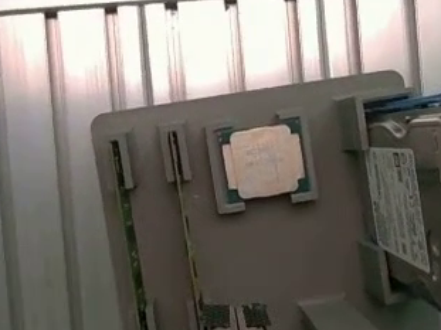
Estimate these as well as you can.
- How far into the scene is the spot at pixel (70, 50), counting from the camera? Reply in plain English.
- From where the picture was taken, the spot at pixel (70, 50) is about 36.4 centimeters away.
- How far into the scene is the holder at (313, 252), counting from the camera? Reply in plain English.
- From where the picture was taken, the holder at (313, 252) is about 37.1 centimeters away.
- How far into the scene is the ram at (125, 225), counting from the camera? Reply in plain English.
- From where the picture was taken, the ram at (125, 225) is about 34.6 centimeters away.
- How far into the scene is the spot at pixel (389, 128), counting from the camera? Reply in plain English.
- From where the picture was taken, the spot at pixel (389, 128) is about 30.2 centimeters away.
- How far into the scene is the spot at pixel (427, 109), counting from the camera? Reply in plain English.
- From where the picture was taken, the spot at pixel (427, 109) is about 26.1 centimeters away.
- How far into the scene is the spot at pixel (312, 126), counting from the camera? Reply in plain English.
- From where the picture was taken, the spot at pixel (312, 126) is about 36.8 centimeters away.
